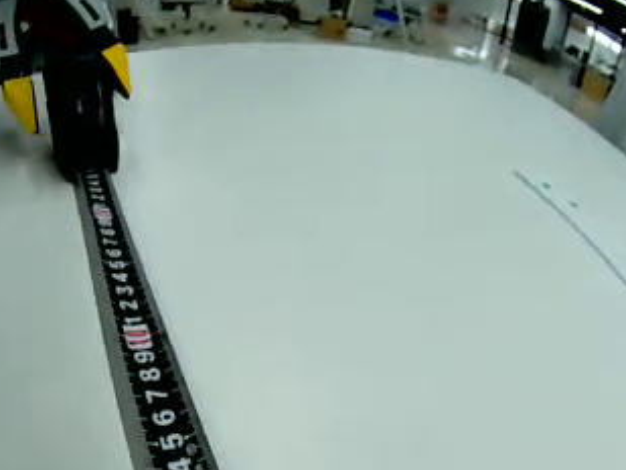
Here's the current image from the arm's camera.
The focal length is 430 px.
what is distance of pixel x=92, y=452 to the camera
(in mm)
127 millimetres
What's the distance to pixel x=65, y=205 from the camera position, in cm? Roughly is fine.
25 centimetres
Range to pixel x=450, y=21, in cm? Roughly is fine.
492 centimetres
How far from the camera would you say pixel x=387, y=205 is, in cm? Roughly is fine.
30 centimetres
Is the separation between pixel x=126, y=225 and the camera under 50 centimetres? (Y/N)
Y
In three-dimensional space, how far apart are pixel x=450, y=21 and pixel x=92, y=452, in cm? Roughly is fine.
595 centimetres
